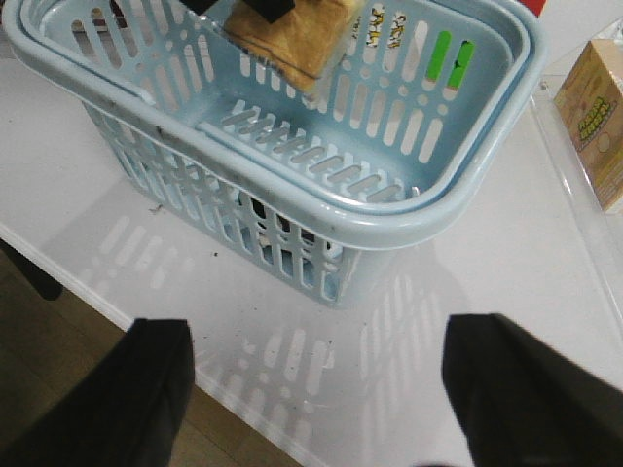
- Between the surface at (414, 103) and the surface at (602, 18), which is nearer the lens?
- The surface at (414, 103).
- Is it the surface at (316, 31) or the surface at (604, 305) that's farther from the camera?
- The surface at (604, 305).
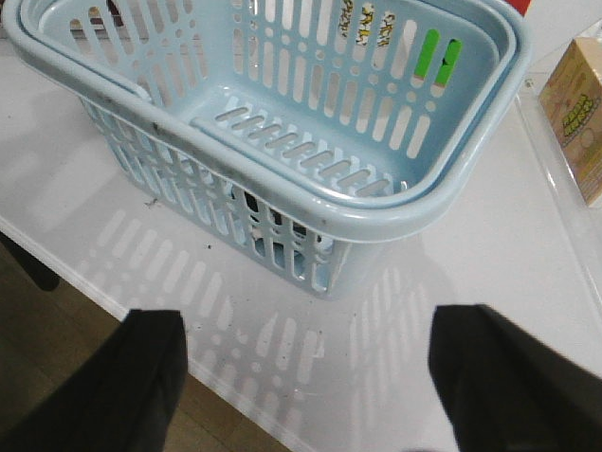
- Between the surface at (530, 99) and the surface at (420, 207), which is nearer the lens?
- The surface at (420, 207).
- Is it the surface at (48, 306) or the surface at (104, 183) that's farther from the camera?
- The surface at (48, 306).
